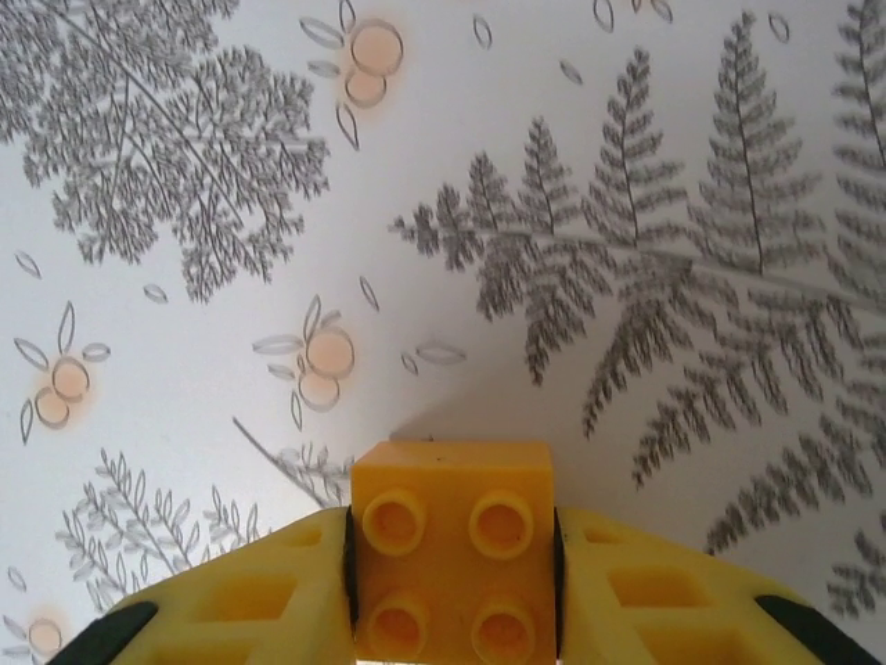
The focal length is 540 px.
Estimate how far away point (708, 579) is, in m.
0.07
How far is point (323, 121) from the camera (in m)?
0.11
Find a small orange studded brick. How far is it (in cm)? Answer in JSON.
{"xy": [450, 478], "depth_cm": 8.3}
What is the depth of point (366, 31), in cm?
10.4
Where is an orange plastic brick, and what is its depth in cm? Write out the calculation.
Position in the image: (450, 554)
Edge pixels: (356, 553), (554, 553)
Size in the image = 554 - 356 = 198 px
True size ≈ 3.1 cm
Depth = focal length · true size / size in the image = 540 · 3.1 / 198 = 8.5 cm
